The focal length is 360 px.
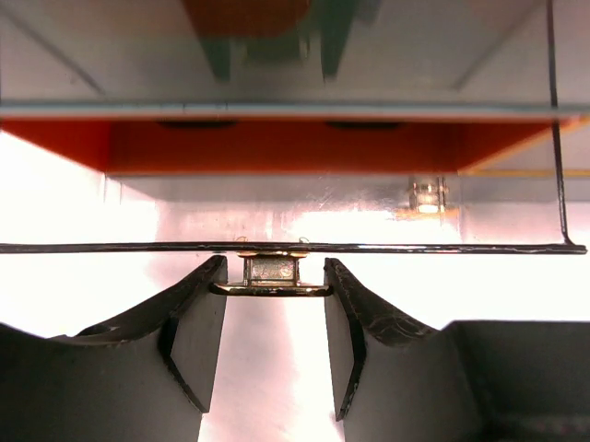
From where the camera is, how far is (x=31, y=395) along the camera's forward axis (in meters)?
0.042

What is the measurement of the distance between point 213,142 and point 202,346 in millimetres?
90

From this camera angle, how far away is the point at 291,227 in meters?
0.245

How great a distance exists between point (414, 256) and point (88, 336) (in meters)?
0.217

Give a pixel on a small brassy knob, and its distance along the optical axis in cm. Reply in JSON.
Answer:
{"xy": [272, 273], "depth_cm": 13.1}

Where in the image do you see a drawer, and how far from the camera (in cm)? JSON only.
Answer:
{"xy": [387, 216], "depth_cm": 24.6}

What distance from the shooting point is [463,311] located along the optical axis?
0.243 metres

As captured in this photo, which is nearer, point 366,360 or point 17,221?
point 366,360

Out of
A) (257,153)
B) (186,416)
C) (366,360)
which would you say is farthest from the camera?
(257,153)

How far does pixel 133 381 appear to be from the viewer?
0.061m

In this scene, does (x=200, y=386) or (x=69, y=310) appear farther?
(x=69, y=310)

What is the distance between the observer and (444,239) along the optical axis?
0.247 metres

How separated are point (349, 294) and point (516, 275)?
202 mm

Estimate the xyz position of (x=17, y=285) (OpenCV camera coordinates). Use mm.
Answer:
(-181, 41, 240)

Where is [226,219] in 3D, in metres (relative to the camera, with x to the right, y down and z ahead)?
(-0.042, -0.003, 0.246)

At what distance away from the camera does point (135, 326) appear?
77 mm

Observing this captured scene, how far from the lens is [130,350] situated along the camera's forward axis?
6.0 cm

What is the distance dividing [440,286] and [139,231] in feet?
0.679

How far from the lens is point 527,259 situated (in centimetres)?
24.7
